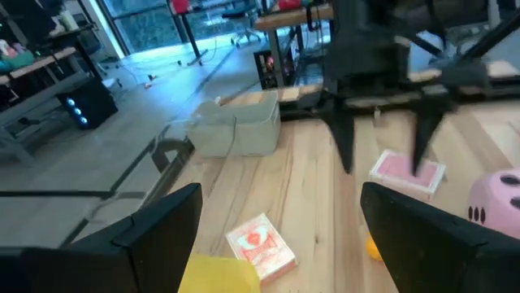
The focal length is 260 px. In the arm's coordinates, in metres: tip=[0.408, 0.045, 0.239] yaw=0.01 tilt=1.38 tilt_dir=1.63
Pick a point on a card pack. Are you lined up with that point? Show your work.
Card pack: at (261, 245)
Spot straight below the gripper: below the image
Offset right in the image: about -0.064 m
Offset up in the image: about 0.152 m
Image right, in the arm's axes = (cos(yaw), sin(yaw)) = (cos(0.01), sin(0.01)) = (1.000, 0.010)
Image up, in the arm's axes = (-sin(yaw), cos(yaw)) = (-0.010, 1.000)
Move = offset right * image right + offset up * image up = -0.064 * (1.000, 0.010) + 0.152 * (-0.010, 1.000) = (-0.066, 0.151) m
New position = tip + move = (0.408, 0.045) + (-0.066, 0.151) = (0.342, 0.196) m
Distance to move = sqrt((-0.066)^2 + 0.151^2) = 0.165 m
Lined up (within 0.02 m)? 0.165 >= 0.02, so no
